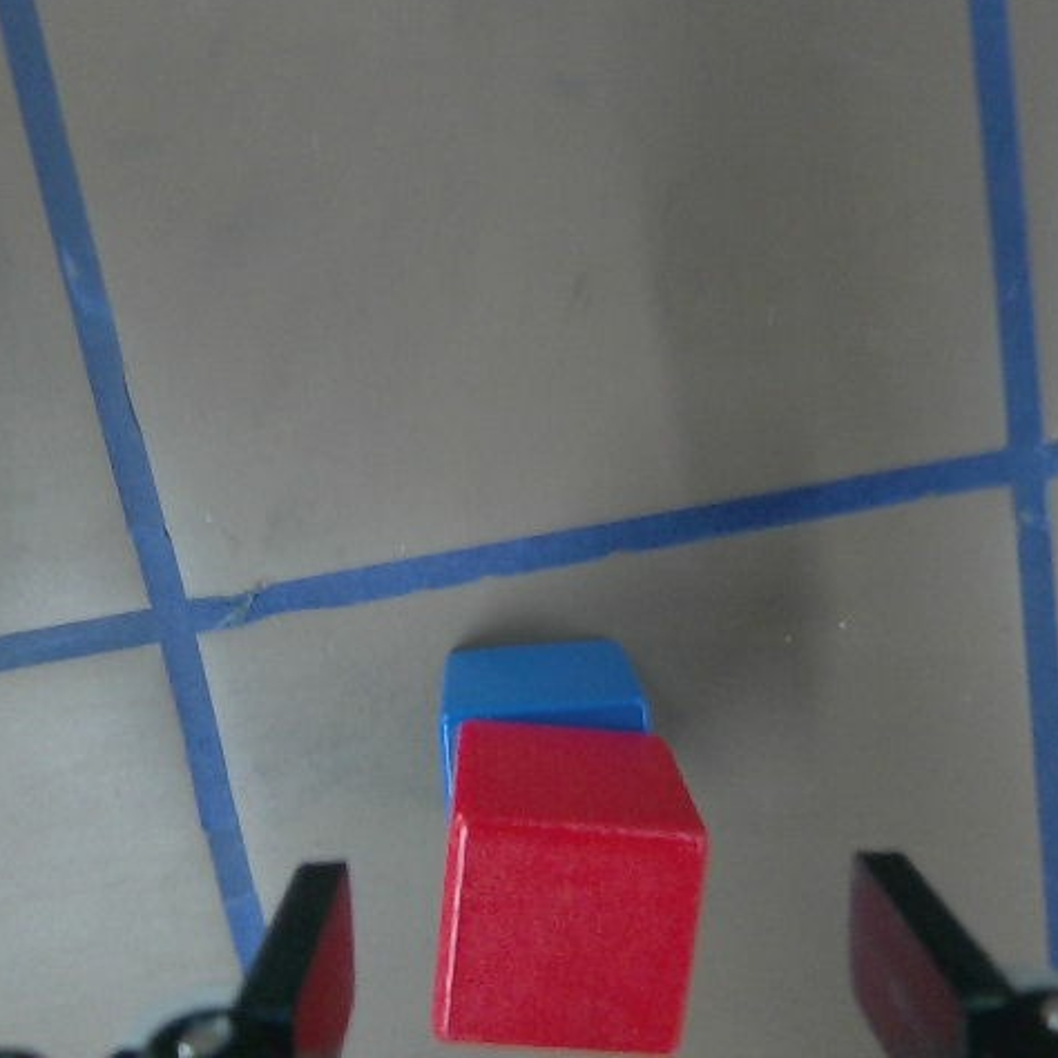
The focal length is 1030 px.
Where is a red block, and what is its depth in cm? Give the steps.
Pixel: (576, 847)
Edges: (447, 877), (698, 901)
Apparent size = √((698 − 447)² + (901 − 877)²) = 252 px
Actual size ≈ 4.8 cm
Distance = focal length × actual size / apparent size = 1030 × 4.8 / 252 = 19.6 cm
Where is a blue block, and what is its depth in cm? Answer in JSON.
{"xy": [568, 684], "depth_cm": 25.6}
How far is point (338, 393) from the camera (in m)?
0.273
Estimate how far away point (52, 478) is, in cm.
27.4
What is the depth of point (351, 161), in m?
0.262
